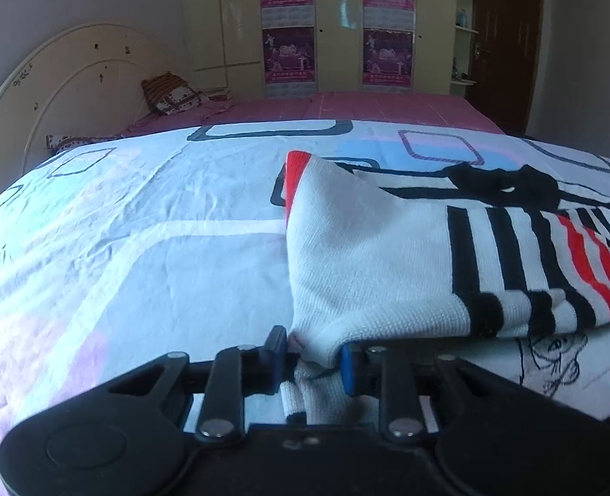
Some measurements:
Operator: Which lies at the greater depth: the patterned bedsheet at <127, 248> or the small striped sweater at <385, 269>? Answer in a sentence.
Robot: In this photo, of the patterned bedsheet at <127, 248> and the small striped sweater at <385, 269>, the more distant one is the patterned bedsheet.
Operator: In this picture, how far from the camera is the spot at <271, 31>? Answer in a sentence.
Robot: The spot at <271, 31> lies at roughly 1.97 meters from the camera.
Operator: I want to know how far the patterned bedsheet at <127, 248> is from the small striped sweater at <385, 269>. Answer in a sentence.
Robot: The direct distance between the patterned bedsheet at <127, 248> and the small striped sweater at <385, 269> works out to 0.20 meters.
